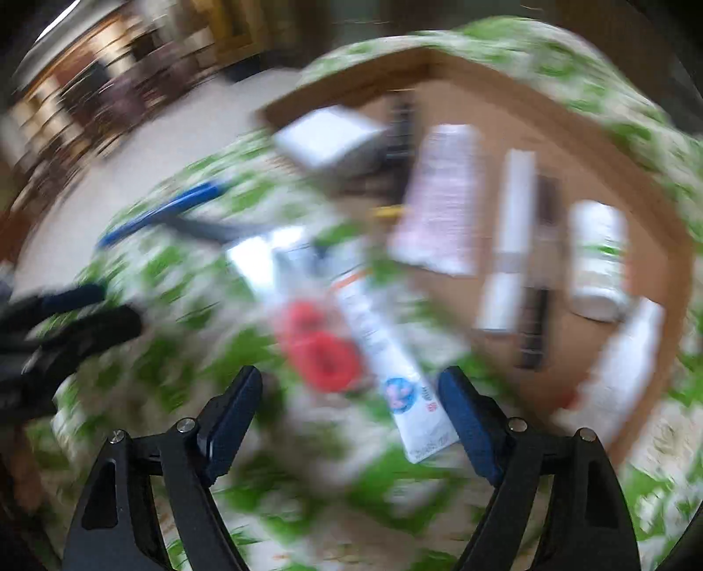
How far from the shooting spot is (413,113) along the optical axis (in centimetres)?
17.5

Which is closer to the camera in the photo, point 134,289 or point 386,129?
point 134,289

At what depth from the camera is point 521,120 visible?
0.528ft

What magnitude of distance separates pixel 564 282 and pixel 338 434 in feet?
0.43

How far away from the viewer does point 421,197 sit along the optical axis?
13.5cm

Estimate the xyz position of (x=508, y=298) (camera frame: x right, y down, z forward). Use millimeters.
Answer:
(73, 1, 111)

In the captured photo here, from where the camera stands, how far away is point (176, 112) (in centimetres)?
169.4

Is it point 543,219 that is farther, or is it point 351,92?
point 351,92

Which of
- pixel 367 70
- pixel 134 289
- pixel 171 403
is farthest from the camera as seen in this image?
pixel 367 70

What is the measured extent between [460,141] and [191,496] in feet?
0.72

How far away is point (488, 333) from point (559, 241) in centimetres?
7.2

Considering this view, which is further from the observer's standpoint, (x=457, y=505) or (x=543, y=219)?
(x=543, y=219)

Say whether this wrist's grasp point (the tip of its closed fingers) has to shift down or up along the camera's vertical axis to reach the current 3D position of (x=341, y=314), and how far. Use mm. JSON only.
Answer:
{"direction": "up", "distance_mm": 29}

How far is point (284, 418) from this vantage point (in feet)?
0.35

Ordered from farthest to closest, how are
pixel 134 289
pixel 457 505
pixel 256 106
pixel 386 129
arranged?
pixel 256 106, pixel 386 129, pixel 134 289, pixel 457 505

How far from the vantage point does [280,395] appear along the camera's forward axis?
0.11m

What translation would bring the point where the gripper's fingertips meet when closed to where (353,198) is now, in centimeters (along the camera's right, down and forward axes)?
(0.0, -9.1, 1.7)

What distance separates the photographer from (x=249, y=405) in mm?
91

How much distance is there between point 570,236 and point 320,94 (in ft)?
0.73

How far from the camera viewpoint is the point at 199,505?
0.126ft

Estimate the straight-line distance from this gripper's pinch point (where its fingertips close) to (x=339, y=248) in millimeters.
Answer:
61

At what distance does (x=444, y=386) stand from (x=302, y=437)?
6.3cm

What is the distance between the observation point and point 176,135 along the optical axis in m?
1.41

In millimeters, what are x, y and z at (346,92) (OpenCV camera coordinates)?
(-5, -190, 201)

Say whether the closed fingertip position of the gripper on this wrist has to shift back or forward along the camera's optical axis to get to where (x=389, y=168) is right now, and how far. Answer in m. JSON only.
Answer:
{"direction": "forward", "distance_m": 0.021}

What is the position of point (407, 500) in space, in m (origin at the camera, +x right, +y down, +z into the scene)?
(0.023, 0.085, 0.087)

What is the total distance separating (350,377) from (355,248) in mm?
63
